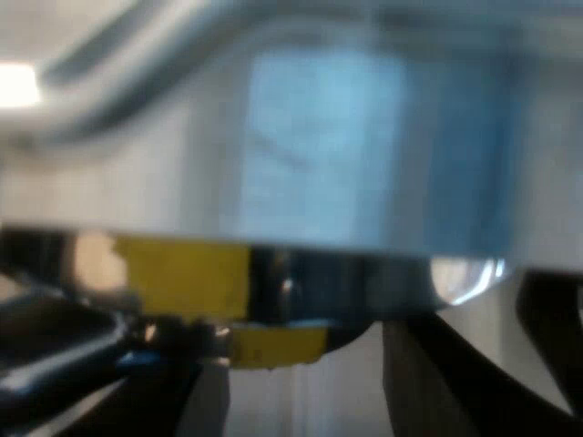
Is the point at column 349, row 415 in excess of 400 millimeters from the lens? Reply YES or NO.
NO.

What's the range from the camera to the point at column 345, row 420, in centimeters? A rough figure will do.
18 centimeters.

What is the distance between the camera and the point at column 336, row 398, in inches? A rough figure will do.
7 inches.

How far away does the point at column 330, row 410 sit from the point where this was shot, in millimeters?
176 millimeters.

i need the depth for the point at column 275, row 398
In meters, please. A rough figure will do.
0.17 meters.

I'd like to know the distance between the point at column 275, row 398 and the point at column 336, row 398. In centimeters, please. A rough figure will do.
2 centimeters.

